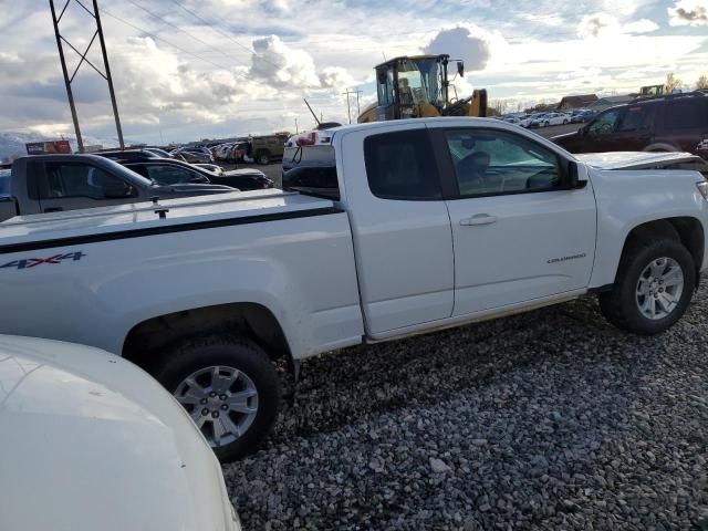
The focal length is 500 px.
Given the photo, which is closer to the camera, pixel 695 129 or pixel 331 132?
pixel 331 132

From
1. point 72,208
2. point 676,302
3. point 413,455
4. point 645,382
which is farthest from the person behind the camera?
point 72,208

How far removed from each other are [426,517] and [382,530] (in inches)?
8.9

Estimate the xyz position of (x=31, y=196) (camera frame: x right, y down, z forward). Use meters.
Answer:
(-4.08, -0.87, 6.34)

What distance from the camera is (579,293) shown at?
12.6 feet

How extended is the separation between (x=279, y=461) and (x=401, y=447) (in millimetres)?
711

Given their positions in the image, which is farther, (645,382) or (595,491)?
(645,382)

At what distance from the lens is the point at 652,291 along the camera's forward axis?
4.08m

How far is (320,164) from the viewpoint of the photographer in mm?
3604

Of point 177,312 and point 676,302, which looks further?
point 676,302

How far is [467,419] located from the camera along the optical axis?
10.4 ft

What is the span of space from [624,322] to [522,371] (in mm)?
1006

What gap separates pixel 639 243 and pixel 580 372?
4.01 ft

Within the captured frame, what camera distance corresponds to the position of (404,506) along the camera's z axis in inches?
98.4

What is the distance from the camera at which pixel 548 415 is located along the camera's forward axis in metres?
3.16

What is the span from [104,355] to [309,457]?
4.30 ft

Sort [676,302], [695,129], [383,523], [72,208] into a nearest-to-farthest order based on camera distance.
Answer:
[383,523]
[676,302]
[72,208]
[695,129]

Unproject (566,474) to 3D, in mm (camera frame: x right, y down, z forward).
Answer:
(1122, 1099, 2643)

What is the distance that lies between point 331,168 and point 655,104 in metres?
9.72

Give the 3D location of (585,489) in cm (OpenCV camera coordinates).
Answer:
(117, 113, 253)

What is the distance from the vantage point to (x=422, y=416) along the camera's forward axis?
3229 mm

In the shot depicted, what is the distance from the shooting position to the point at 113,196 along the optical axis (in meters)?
6.65

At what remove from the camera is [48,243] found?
8.38 feet
